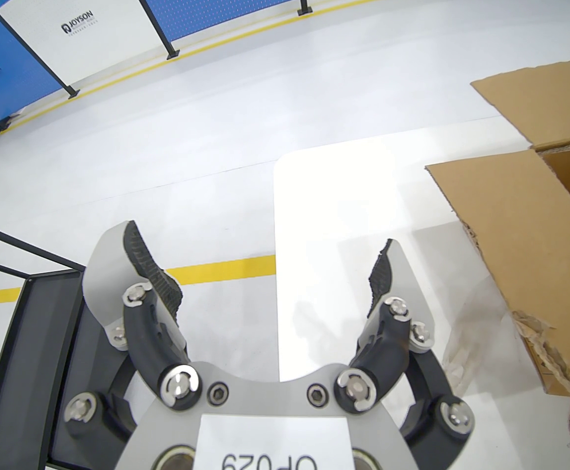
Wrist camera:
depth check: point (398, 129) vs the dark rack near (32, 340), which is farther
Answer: point (398, 129)
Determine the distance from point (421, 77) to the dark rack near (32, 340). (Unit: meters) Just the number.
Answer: 2.35
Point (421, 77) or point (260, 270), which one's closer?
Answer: point (260, 270)
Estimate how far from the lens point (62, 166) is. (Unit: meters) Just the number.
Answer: 1.76
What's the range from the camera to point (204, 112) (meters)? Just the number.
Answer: 1.70
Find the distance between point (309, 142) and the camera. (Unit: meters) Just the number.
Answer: 1.38
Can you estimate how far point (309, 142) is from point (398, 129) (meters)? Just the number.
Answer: 0.49
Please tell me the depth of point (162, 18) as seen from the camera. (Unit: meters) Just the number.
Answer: 2.02
